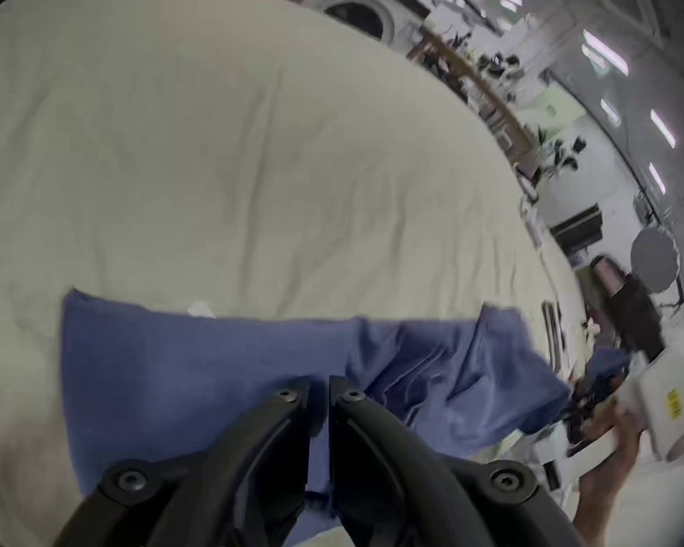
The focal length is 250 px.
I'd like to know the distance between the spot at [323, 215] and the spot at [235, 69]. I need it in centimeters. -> 20.5 cm
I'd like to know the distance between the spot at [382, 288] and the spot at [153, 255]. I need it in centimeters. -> 16.5 cm
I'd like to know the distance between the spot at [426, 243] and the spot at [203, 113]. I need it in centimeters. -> 24.9 cm
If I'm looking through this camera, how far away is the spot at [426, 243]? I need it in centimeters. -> 26.4 cm
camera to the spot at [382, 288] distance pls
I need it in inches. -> 8.1 in
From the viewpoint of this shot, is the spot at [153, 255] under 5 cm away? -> no
